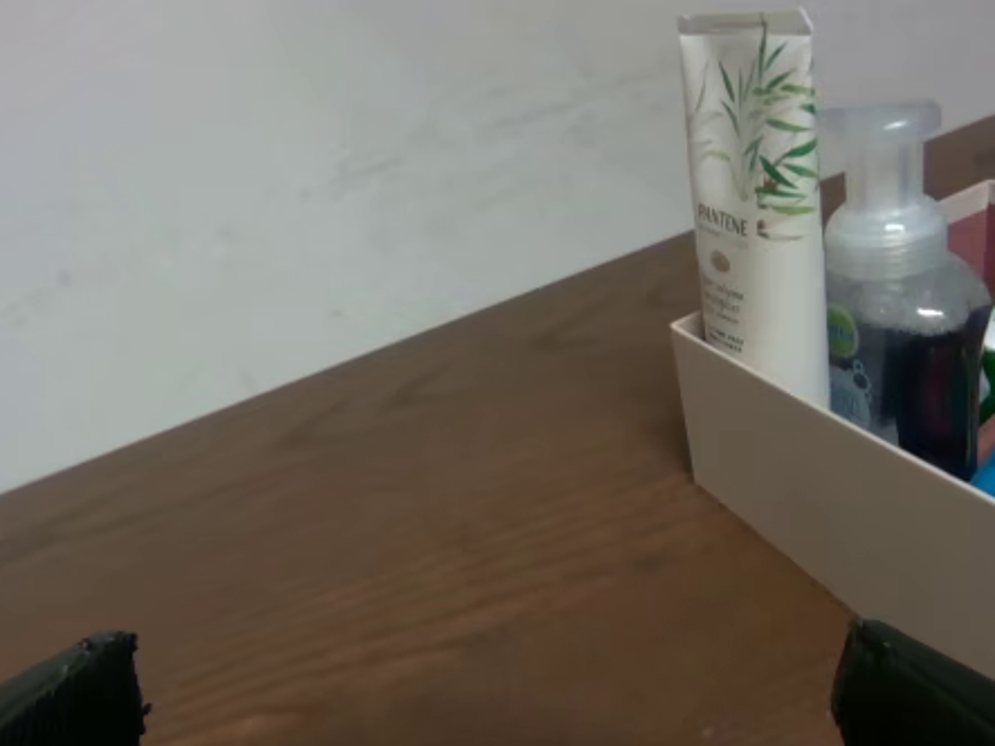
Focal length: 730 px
fingertip-to-bottle near 908,299 lateral offset: 162 mm to the right
the bottle near 908,299 forward offset from the gripper tips along the tool axis: 188 mm
